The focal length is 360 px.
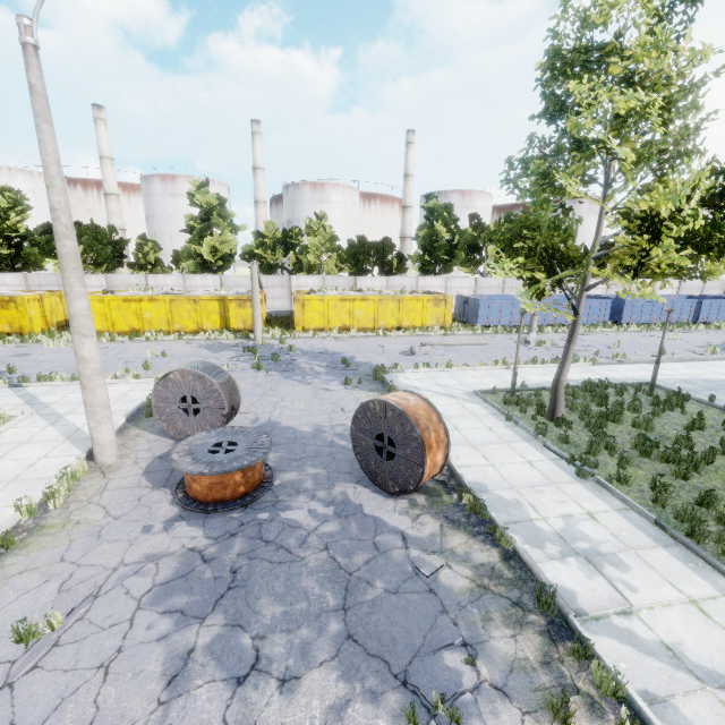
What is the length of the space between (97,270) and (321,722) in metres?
37.4

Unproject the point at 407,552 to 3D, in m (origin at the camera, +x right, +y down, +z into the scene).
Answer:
(0.77, 3.26, 6.23)

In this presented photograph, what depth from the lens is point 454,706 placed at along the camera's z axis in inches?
159

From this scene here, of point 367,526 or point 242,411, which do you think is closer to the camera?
point 367,526

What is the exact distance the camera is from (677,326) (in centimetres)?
2938

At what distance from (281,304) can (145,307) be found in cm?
1110

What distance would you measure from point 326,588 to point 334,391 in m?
8.86

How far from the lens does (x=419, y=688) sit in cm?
420

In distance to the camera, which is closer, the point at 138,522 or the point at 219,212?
the point at 138,522

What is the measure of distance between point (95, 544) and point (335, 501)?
14.0 ft

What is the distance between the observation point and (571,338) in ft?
35.6

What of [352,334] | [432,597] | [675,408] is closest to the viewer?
[432,597]

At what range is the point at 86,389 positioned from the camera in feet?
27.0

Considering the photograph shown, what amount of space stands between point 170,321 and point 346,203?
43743mm

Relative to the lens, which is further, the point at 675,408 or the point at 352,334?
the point at 352,334

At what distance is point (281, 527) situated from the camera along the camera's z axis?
6773 mm

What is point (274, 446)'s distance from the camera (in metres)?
9.73

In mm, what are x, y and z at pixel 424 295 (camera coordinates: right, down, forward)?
(4553, -4971, 26734)

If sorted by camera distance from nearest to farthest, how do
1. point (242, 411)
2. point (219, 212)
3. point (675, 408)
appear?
point (242, 411) < point (675, 408) < point (219, 212)

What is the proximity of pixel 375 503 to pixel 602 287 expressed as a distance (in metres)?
39.7

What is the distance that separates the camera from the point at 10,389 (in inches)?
543

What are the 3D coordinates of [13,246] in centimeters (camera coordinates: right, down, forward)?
(-2901, -964, 3009)

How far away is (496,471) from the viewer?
28.6 ft
